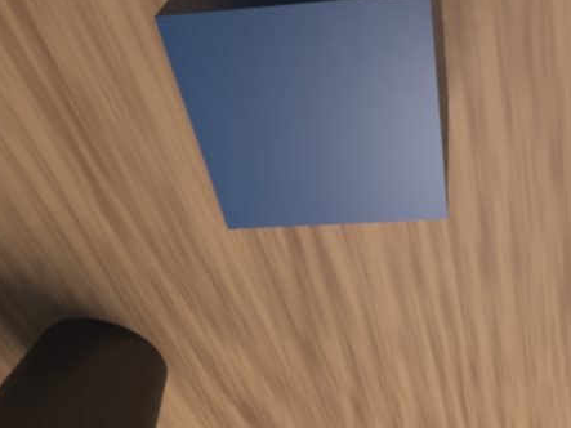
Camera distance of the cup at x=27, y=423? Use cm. 26.0 centimetres.
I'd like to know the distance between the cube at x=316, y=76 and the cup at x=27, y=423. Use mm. 180 millimetres.
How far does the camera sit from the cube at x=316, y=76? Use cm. 15.1 centimetres.
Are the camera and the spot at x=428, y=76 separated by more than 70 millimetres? Yes.
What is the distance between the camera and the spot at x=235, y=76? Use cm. 15.5 centimetres.
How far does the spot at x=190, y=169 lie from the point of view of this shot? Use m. 0.248 metres.
